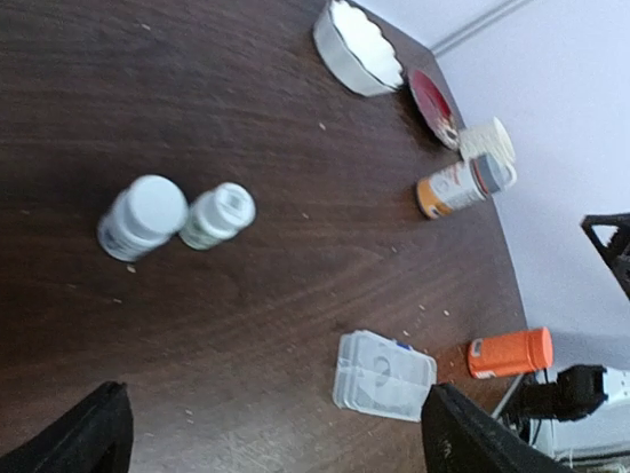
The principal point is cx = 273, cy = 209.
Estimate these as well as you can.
1. What is the camera-relative position of the orange bottle, in centimetres, with the axes x right, y down, z forward?
(30.5, 17.4, 38.1)
